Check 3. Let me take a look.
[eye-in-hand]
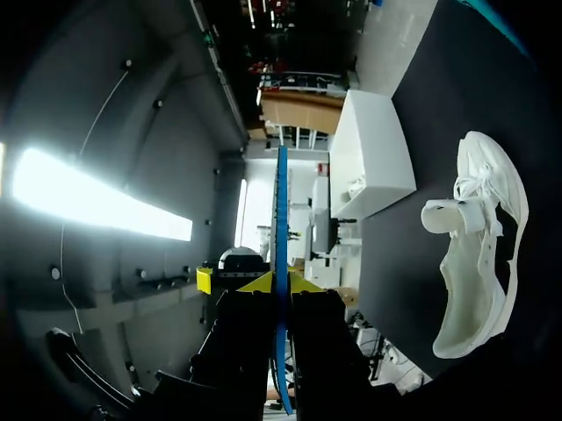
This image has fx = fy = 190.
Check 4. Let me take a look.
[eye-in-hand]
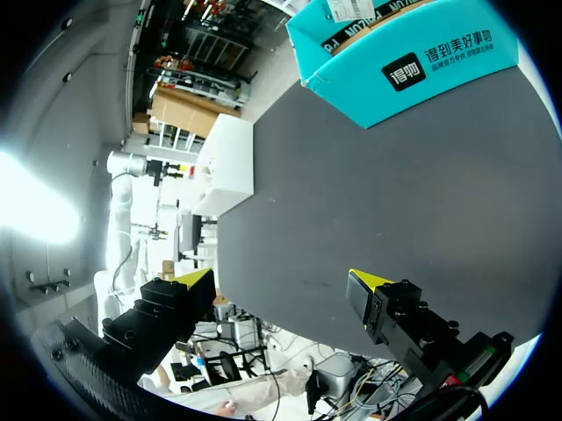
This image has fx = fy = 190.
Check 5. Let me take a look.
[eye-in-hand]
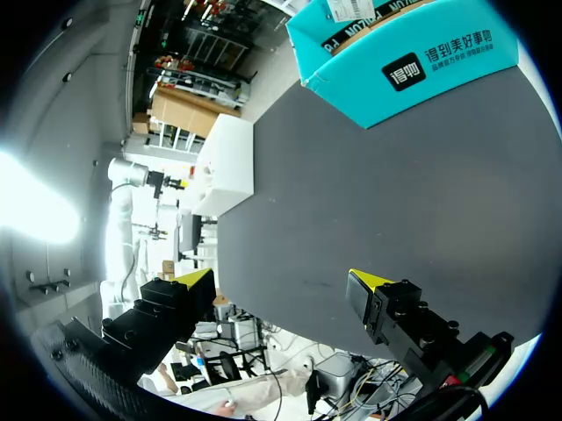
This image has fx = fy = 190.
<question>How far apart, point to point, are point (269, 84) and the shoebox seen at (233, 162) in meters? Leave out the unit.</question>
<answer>2.49</answer>
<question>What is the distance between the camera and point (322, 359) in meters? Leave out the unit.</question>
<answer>1.08</answer>
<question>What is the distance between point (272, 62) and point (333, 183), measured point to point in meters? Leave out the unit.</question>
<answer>3.21</answer>
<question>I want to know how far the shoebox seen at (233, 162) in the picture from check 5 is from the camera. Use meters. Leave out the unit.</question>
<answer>0.59</answer>
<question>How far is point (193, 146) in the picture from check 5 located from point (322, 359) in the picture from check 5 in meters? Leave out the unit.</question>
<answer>5.37</answer>
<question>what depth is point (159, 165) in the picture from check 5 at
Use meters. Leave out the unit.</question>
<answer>4.24</answer>
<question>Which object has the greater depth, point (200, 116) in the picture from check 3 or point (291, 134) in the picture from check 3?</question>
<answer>point (291, 134) in the picture from check 3</answer>
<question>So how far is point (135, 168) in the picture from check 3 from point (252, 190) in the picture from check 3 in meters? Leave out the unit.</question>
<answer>3.38</answer>
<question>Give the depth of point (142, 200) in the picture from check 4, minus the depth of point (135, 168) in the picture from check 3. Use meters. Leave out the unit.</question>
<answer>1.81</answer>
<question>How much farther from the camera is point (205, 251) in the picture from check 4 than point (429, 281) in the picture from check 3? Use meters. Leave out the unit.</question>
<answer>3.48</answer>
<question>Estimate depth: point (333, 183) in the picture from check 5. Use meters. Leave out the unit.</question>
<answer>0.35</answer>
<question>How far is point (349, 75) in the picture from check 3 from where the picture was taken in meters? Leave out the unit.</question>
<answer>2.53</answer>
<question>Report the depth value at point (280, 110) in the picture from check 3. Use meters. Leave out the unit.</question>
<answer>3.19</answer>
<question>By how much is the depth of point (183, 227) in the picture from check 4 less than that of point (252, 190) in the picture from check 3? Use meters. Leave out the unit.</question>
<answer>3.05</answer>
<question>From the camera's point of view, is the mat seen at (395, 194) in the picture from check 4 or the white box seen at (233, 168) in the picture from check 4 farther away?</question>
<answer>white box</answer>
